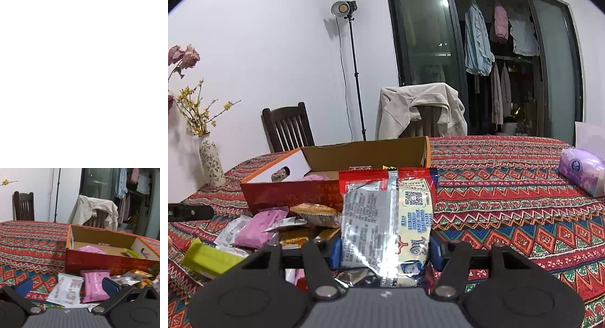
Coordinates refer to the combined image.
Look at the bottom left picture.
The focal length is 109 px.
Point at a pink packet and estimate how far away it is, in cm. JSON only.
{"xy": [90, 248], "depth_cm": 37.1}
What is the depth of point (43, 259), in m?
0.33
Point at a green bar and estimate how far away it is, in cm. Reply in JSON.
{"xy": [133, 253], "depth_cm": 36.8}
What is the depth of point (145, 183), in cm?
200.8
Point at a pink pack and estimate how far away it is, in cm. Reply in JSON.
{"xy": [95, 287], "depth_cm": 21.4}
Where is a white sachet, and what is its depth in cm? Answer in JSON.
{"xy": [67, 290], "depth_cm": 21.2}
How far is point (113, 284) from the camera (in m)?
0.11
